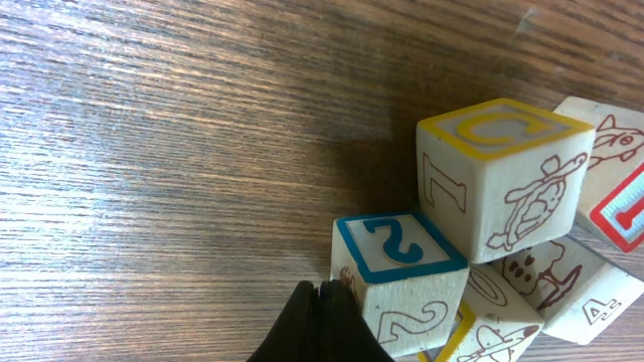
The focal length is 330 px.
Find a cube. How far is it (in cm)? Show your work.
Position in the image: (396, 261)
Opposite edges: (361, 216), (447, 335)
Apparent size = sqrt((447 - 361)**2 + (335 - 216)**2) = 147 px
Physical size ~ 4.0 cm
Depth = focal length * physical size / apparent size = 330 * 4.0 / 147 = 9.0 cm
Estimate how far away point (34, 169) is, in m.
0.075
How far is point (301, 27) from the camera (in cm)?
7.5
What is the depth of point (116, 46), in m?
0.068
